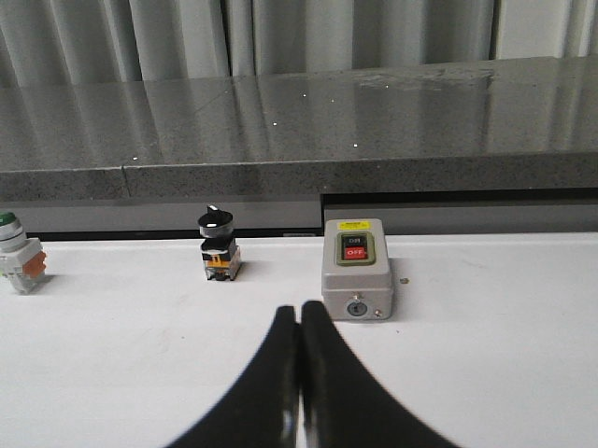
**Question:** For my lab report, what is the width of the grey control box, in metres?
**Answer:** Close to 0.058 m.

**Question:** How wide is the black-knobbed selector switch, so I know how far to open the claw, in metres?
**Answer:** About 0.033 m, judging by the image.

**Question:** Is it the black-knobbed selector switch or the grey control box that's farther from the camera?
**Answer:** My answer is the black-knobbed selector switch.

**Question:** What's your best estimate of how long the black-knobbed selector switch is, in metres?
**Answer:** I'd say 0.077 m.

